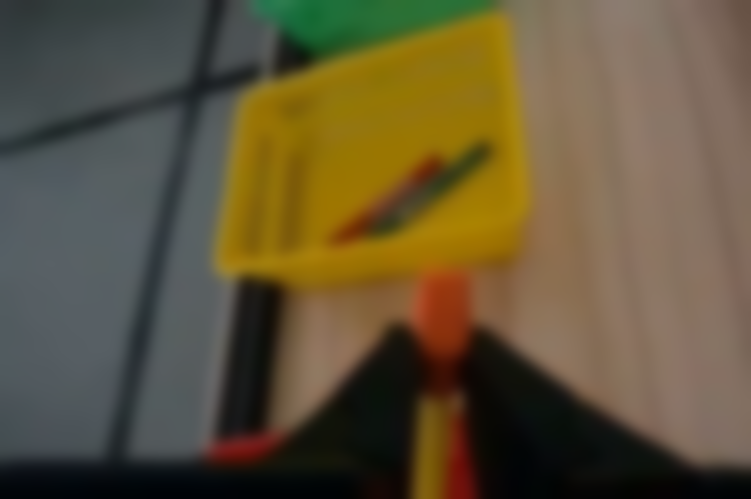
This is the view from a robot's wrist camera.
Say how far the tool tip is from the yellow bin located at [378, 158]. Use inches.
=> 9.2 inches
